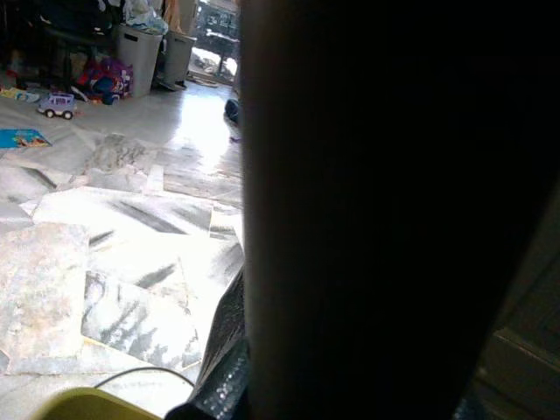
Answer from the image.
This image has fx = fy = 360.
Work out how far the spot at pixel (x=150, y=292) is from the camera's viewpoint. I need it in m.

1.131m.

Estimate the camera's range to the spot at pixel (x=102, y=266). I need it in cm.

117.0cm.

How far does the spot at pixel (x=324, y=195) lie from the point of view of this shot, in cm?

6.1cm.

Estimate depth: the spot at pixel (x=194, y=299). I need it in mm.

1157mm.

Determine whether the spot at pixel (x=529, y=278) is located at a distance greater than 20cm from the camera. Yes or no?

Yes.

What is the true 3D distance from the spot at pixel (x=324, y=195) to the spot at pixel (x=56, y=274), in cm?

125.3cm.

